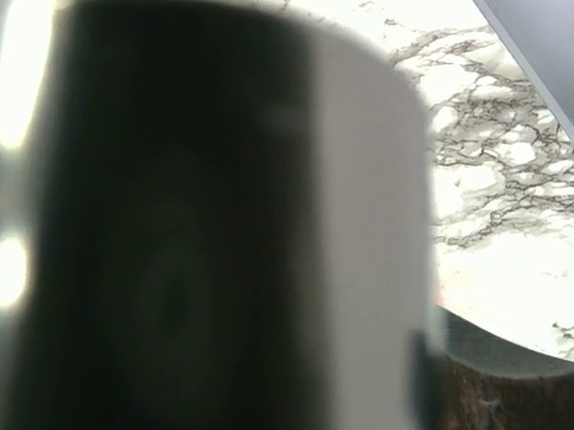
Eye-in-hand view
How far is point x=526, y=52 from where the picture was taken?
A: 0.227 metres
B: 0.467 metres
B
Can you measure point x=438, y=70 to point x=562, y=154?
A: 0.134 metres
B: 0.068 metres
A
From the camera, how far is point x=483, y=99?
A: 0.727 metres
B: 0.439 metres
B
Order point x=438, y=70 and point x=537, y=256 by distance to the camera: which is closest?
A: point x=537, y=256
B: point x=438, y=70
A
Calculate the distance from point x=483, y=99 to point x=537, y=256.
A: 0.154 metres
B: 0.089 metres
A
I want to know how far point x=559, y=5 is from the camera.
A: 0.680 metres
B: 0.428 metres
B
Estimate how far point x=573, y=65 lies from point x=526, y=52 in the physical scene.
A: 0.022 metres
B: 0.010 metres
C: 0.005 metres
D: 0.048 metres
D
